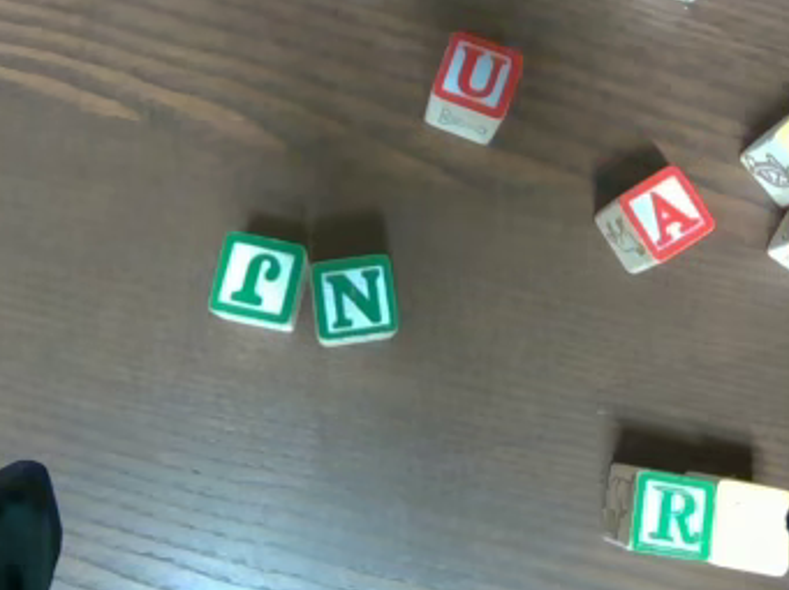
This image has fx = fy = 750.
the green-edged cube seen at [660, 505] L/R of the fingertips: Right
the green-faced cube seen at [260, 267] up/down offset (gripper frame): 56 mm down
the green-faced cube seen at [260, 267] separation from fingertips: 188 mm
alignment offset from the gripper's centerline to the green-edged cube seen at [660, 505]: 88 mm right, 132 mm down
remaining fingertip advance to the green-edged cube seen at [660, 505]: 130 mm
